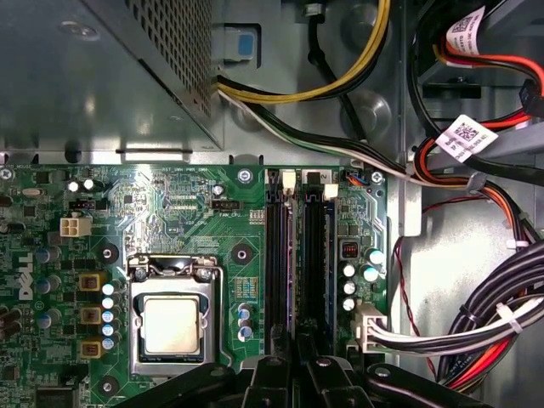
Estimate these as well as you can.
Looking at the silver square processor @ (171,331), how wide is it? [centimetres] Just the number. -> 3.1
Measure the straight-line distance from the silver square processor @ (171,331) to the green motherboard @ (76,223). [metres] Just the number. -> 0.078
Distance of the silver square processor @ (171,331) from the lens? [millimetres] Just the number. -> 182
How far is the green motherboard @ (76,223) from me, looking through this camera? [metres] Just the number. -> 0.181
